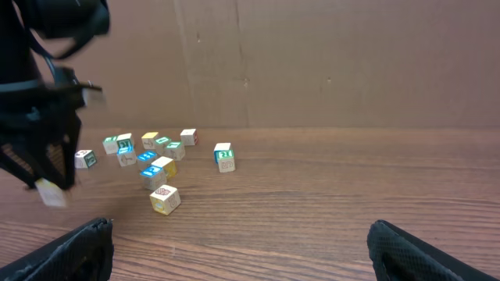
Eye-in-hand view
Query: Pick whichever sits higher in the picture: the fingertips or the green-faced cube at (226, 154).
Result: the green-faced cube at (226, 154)
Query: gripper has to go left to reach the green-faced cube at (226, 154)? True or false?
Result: true
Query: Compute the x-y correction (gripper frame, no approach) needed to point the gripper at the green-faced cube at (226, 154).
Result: 4.1 cm to the left and 15.0 cm down
